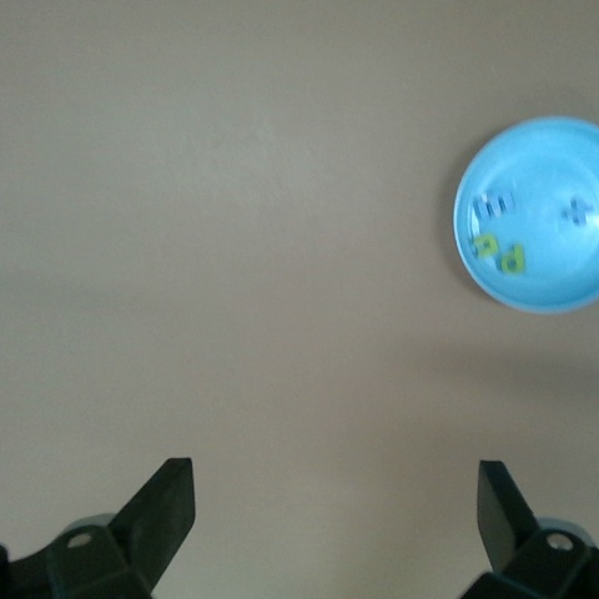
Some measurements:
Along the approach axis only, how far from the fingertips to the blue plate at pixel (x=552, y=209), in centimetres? Around 37.1 cm.
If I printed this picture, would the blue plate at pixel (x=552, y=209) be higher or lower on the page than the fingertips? Higher.
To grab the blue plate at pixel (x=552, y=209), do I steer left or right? Right.
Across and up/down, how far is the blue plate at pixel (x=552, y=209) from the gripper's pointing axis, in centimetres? 21.1 cm to the right; 13.4 cm up.
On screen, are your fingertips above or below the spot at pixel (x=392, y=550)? Above.
